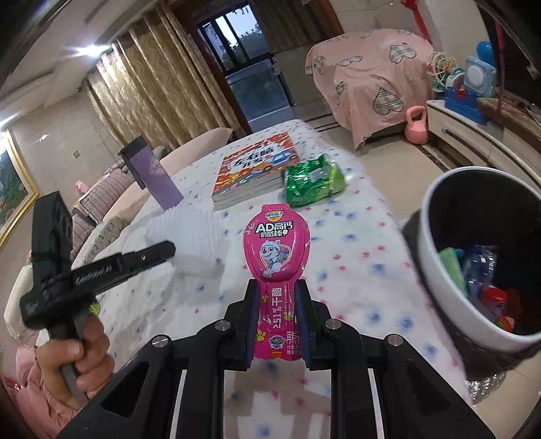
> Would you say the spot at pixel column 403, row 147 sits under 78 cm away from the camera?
no
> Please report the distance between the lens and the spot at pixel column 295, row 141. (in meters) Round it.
0.42 m
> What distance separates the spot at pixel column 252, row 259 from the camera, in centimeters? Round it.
12 cm
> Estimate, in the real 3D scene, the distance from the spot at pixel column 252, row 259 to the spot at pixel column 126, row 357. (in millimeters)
253 mm
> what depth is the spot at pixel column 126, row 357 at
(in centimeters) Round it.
19 cm
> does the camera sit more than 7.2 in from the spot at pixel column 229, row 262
yes
